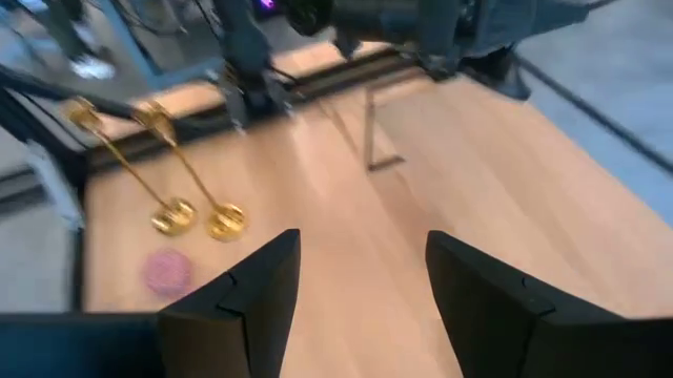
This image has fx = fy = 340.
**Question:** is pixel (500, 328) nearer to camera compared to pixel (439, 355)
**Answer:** Yes

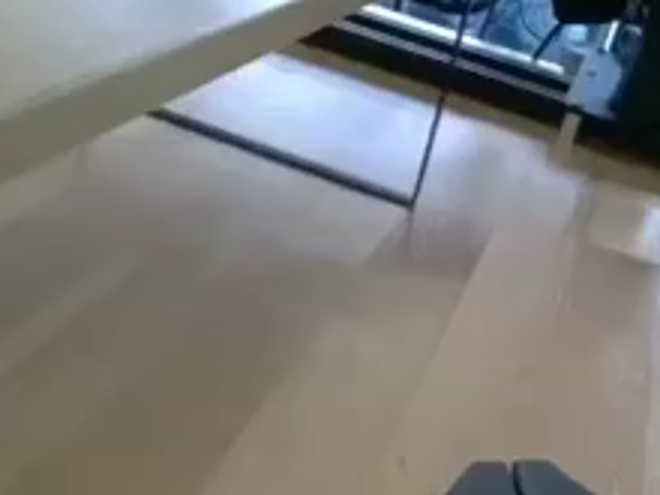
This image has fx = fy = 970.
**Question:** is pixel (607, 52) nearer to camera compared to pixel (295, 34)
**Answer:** No

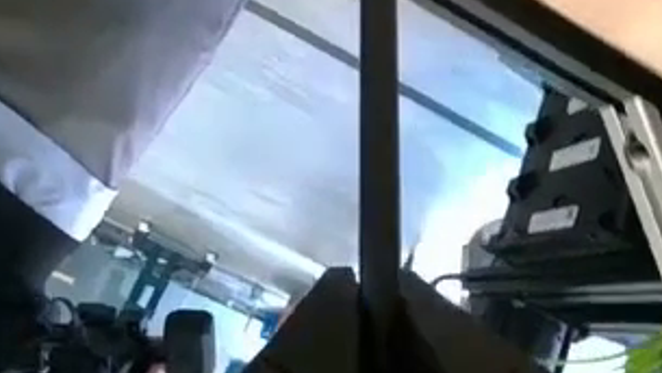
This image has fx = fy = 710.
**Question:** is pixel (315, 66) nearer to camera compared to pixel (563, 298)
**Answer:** No

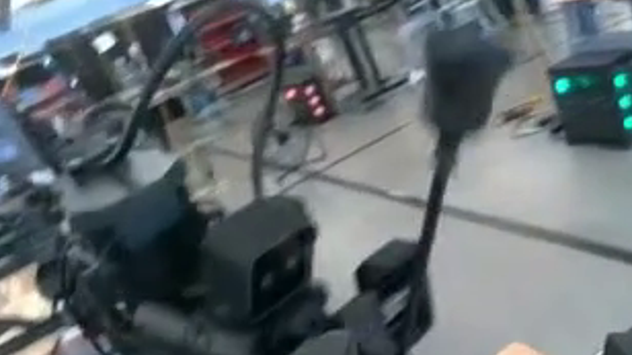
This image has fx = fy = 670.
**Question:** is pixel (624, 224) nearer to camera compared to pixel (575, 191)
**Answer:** Yes

